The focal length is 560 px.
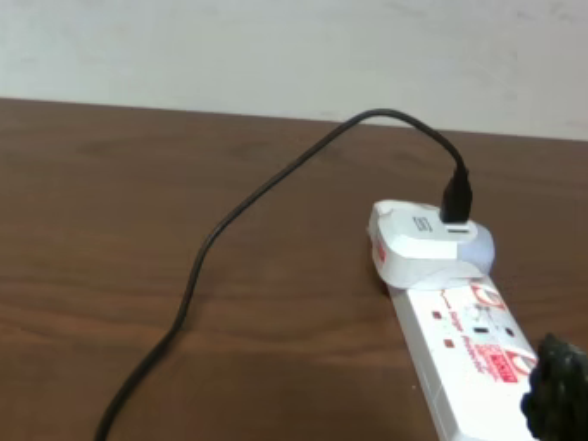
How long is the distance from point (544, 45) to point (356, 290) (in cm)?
38.5

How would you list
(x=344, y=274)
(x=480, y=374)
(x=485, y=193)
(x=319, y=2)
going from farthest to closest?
(x=319, y=2)
(x=485, y=193)
(x=344, y=274)
(x=480, y=374)

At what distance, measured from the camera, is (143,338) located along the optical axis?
320 millimetres

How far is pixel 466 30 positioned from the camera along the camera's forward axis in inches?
23.04

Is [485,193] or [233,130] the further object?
[233,130]

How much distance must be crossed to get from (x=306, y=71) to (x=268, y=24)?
6.4 centimetres

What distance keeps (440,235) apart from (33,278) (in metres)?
0.257

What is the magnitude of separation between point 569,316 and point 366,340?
0.473 feet

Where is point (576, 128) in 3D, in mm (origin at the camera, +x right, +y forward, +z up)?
(315, 657, 104)

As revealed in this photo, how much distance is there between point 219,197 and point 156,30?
21.6 cm

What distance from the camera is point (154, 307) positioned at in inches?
13.45

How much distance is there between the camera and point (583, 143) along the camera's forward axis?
2.079ft

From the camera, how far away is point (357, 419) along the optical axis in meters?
0.295

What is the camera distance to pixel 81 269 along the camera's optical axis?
362mm

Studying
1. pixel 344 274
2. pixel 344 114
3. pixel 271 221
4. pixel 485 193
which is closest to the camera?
pixel 344 274

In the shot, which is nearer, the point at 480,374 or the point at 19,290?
the point at 480,374

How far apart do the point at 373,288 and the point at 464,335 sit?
0.082 meters

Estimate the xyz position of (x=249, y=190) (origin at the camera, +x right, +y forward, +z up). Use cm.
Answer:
(-3.9, 47.4, 2.6)

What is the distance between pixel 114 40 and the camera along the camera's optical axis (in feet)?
1.824

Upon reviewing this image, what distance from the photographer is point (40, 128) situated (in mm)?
526

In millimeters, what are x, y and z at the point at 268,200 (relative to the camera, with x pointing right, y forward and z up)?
(-22, 463, 17)

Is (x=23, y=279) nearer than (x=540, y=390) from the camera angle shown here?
No

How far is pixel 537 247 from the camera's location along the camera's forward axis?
1.484ft
